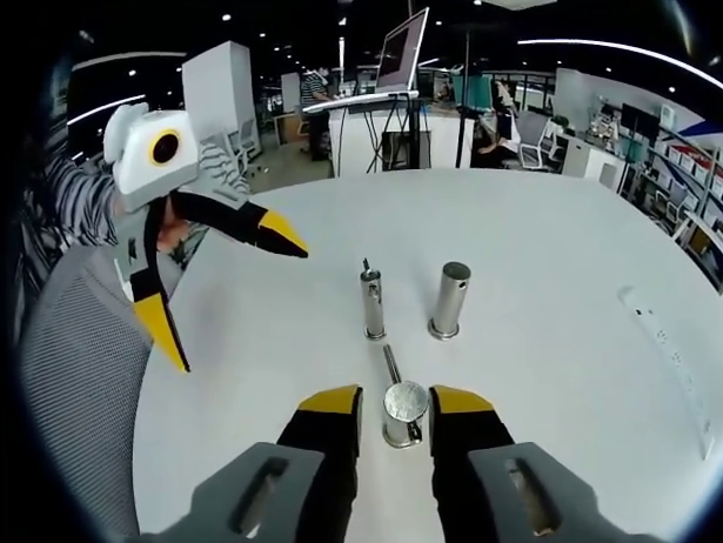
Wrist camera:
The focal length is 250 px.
The camera sees pixel (429, 259) at a depth of two hundred seventy-three millimetres.
The depth of pixel (255, 143) exceeds that of pixel (559, 309) by three thousand three hundred millimetres.
The distance from the camera to pixel (365, 476) comes out to one hundred sixteen millimetres.
The scene depth at pixel (578, 352) is one hundred fifty-four millimetres.
In camera coordinates, pixel (501, 414) has a depth of one hundred thirty-four millimetres.
Along the camera's viewing axis, pixel (423, 138) is one thousand seven hundred thirty-one millimetres out.
Pixel (501, 414) and pixel (423, 138) are two thousand twelve millimetres apart.
